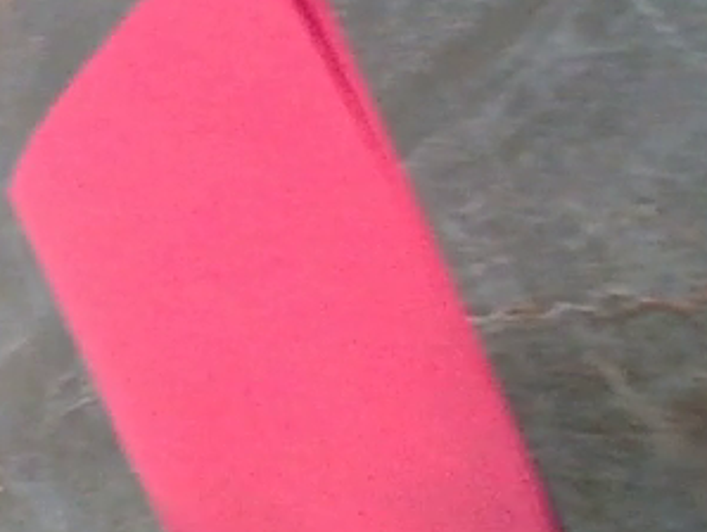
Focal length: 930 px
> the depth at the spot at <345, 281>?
About 12.8 centimetres
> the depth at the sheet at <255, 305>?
About 14.5 centimetres
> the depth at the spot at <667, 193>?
About 9.1 centimetres
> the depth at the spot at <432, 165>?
About 11.2 centimetres
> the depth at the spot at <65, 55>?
About 17.0 centimetres
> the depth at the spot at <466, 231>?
About 11.1 centimetres
